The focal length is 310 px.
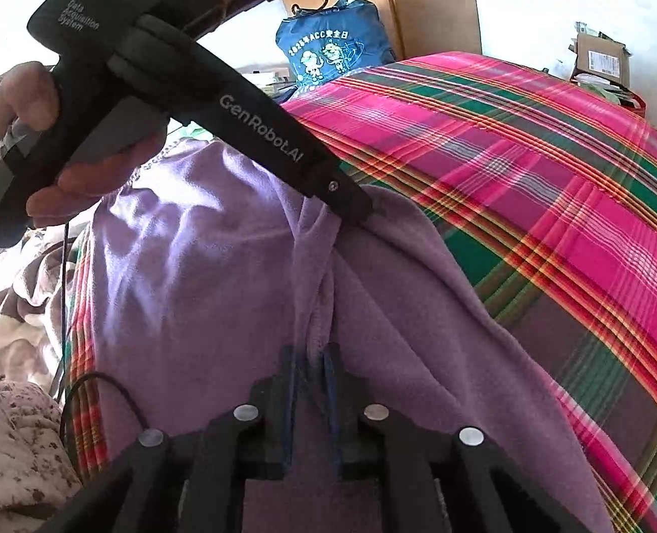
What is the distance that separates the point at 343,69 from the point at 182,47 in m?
0.793

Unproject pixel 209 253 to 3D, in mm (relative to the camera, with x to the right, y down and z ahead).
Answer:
(-76, -9, 189)

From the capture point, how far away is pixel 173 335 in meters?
0.155

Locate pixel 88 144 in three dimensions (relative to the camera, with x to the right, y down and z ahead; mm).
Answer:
(-89, -47, 82)

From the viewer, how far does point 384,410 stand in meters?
0.080

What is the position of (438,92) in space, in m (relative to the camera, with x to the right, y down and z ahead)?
(0.139, -0.216, 0.322)

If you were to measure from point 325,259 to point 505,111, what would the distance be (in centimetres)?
28.4

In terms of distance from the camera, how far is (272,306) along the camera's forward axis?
0.514 ft

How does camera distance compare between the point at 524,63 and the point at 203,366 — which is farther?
the point at 524,63

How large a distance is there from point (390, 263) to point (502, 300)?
6.3cm

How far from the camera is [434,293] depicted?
14.2cm

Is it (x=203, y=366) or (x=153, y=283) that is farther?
(x=153, y=283)

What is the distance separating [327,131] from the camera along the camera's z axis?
0.986ft

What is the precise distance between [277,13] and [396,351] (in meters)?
1.847

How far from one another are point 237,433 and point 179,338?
10.4 centimetres

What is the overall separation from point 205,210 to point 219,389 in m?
0.138

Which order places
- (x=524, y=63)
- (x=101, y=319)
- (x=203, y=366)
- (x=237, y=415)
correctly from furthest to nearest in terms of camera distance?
(x=524, y=63), (x=101, y=319), (x=203, y=366), (x=237, y=415)

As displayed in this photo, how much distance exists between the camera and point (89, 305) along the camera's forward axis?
0.209 m

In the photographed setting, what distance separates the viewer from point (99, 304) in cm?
18.7

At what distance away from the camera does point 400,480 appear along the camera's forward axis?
0.053 meters

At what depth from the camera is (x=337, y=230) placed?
0.163 meters

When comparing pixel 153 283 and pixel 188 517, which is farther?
pixel 153 283

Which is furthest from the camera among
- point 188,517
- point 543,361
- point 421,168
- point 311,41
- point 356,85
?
point 311,41
